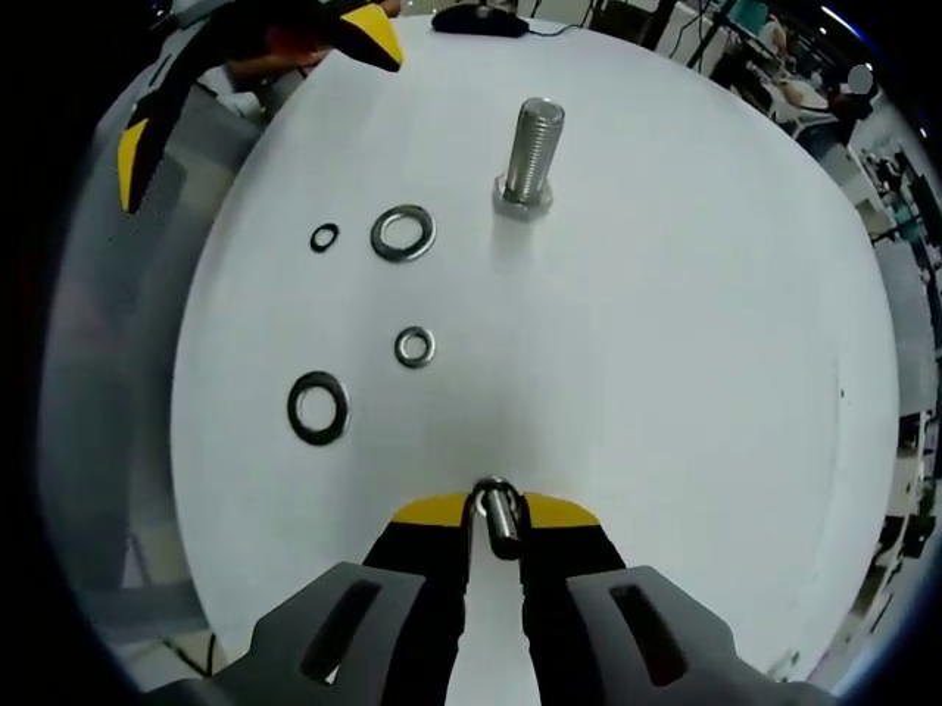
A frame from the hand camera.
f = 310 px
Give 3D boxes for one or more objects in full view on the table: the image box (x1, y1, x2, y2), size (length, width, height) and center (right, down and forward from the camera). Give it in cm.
- large silver bolt: [493, 97, 565, 219], [3.1, 2.1, 6.6], [2.5, -8.7, 12.5] cm

